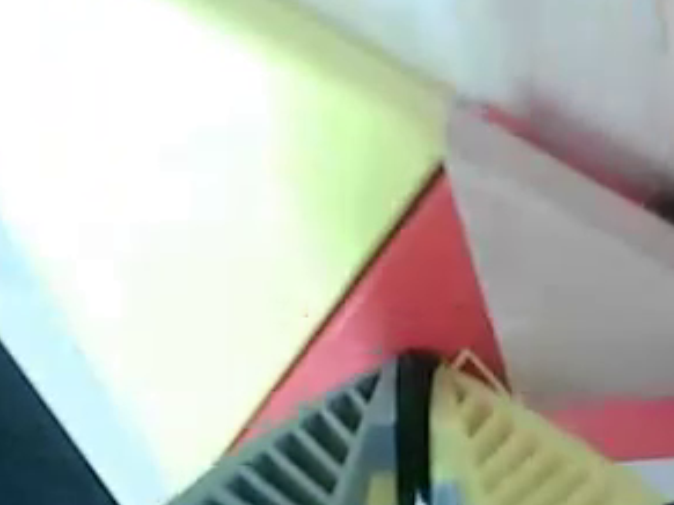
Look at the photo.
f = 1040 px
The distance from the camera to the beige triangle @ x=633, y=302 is 0.114 meters.
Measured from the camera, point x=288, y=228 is 0.121 meters away.
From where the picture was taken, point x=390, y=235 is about 0.119 meters away.
